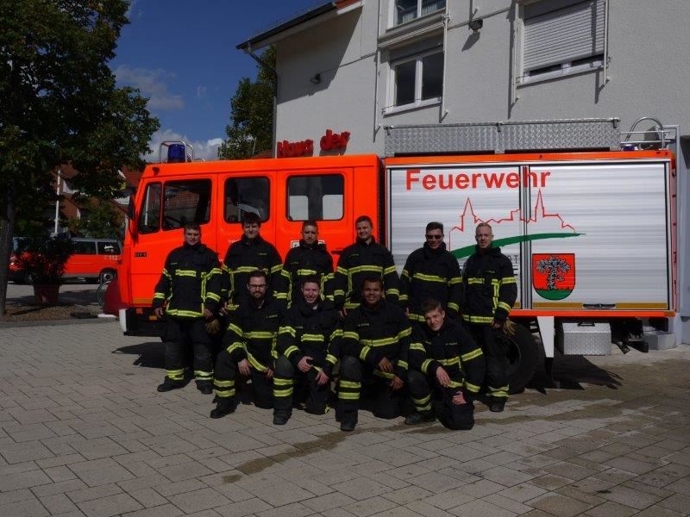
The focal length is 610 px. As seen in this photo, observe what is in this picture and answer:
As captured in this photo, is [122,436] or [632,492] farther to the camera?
[122,436]

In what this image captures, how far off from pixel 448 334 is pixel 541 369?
3.39m

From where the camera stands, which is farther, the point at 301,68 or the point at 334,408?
the point at 301,68

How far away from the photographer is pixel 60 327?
1220 centimetres

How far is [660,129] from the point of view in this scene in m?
6.51

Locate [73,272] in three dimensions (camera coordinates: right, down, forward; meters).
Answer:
(-11.31, 0.59, 25.55)

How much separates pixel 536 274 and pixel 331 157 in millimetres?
2571

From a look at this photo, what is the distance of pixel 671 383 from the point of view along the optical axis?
7602 mm

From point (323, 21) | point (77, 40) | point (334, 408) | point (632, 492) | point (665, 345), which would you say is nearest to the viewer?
point (632, 492)

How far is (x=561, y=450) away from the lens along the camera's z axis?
191 inches

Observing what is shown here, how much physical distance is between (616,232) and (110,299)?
6159 mm

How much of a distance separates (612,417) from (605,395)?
3.49 feet

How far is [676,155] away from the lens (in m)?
6.50

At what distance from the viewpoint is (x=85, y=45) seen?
12.2 metres

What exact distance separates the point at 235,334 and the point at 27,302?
12.1 metres

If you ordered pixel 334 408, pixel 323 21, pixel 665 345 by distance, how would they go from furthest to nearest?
pixel 323 21, pixel 665 345, pixel 334 408

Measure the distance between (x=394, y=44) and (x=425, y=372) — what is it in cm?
1107

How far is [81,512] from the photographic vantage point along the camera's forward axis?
358 centimetres

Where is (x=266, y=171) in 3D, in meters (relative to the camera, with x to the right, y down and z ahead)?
(-0.90, -1.00, 7.06)

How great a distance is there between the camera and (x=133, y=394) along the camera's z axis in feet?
21.7

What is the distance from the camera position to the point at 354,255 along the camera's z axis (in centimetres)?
616

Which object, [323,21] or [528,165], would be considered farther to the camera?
[323,21]

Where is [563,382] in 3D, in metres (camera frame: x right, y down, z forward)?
(2.69, 1.52, 7.54)
